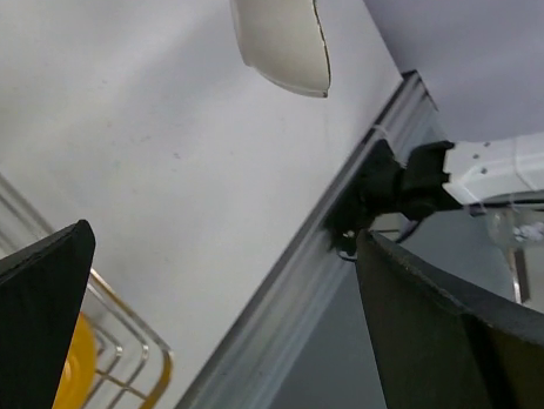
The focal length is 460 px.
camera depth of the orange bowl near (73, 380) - 0.308 m.
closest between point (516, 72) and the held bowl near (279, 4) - The held bowl near (279, 4).
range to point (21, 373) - 0.102 m.
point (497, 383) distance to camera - 0.071 m.
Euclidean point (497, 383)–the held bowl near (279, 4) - 0.165 m.
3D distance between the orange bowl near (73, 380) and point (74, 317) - 0.210 m.
